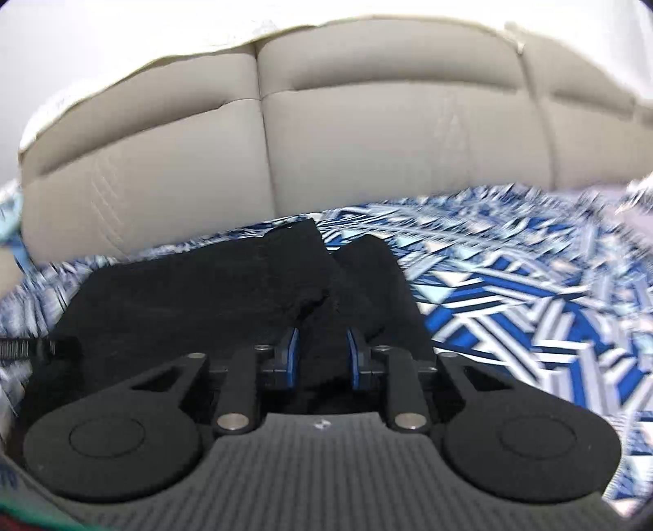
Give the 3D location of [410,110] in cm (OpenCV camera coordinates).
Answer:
(16.9, -28.2, 51.3)

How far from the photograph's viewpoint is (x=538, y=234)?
30.8 cm

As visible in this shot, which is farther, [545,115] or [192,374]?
[545,115]

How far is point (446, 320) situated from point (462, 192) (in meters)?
0.396

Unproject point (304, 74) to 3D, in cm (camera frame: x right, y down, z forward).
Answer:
(-3.1, -36.3, 52.3)

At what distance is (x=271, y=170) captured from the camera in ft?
1.773

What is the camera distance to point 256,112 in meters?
0.536

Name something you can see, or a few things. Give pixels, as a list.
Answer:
- pants (212, 294)

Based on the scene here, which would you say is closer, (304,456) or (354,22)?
(304,456)

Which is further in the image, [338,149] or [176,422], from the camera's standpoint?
[338,149]

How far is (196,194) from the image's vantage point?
51.8 cm

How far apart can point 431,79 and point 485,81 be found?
147 millimetres

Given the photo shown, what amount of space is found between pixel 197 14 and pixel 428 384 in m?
0.797

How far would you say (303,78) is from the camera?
0.526 meters

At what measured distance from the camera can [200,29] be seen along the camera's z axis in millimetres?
496

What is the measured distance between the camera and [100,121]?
49.4 cm

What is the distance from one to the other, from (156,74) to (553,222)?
2.512ft

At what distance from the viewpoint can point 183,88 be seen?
50.3 centimetres
